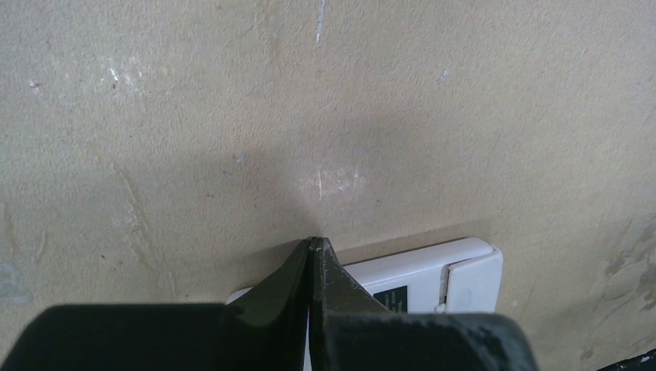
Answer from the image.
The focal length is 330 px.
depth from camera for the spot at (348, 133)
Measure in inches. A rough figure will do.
5 inches
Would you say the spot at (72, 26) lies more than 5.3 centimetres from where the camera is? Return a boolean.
True
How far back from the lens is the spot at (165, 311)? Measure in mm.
34 millimetres
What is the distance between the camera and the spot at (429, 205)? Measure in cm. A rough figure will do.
16 centimetres
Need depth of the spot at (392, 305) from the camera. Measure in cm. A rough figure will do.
15 centimetres
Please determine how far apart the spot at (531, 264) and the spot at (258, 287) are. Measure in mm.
178 millimetres
